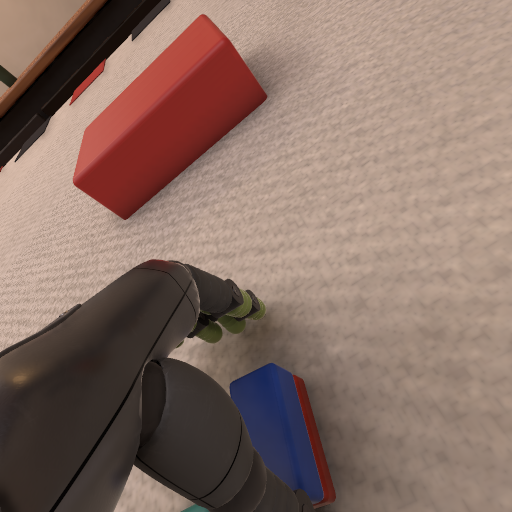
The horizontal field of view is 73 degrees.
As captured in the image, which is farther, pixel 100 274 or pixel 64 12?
pixel 64 12

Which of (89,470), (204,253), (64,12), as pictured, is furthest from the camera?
(64,12)

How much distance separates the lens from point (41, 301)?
1.572ft

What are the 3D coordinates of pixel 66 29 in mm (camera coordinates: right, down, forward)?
(-952, -1138, 1743)

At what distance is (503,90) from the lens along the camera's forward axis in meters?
0.218

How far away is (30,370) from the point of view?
7.1 cm

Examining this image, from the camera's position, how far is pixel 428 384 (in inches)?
6.30

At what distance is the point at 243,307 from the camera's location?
0.191 metres

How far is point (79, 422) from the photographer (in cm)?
6.9

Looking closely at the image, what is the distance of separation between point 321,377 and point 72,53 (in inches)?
89.03

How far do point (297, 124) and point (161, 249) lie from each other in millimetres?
185

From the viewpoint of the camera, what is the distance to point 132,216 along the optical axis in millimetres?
447

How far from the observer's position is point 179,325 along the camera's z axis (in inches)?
4.56

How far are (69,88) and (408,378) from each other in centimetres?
225.9

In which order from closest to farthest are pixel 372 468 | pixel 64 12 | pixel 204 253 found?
1. pixel 372 468
2. pixel 204 253
3. pixel 64 12

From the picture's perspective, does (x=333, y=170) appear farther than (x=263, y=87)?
No

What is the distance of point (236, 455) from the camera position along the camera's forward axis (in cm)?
10.1

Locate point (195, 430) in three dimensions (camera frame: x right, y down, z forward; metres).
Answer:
(-0.016, 0.046, 0.091)

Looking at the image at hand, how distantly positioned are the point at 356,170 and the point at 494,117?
0.285ft

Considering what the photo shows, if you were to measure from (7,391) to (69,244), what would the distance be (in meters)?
0.522

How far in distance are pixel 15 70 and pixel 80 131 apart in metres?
2.488

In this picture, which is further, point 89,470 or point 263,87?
point 263,87

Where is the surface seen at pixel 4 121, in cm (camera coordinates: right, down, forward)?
(-143.5, -76.8, 198.0)
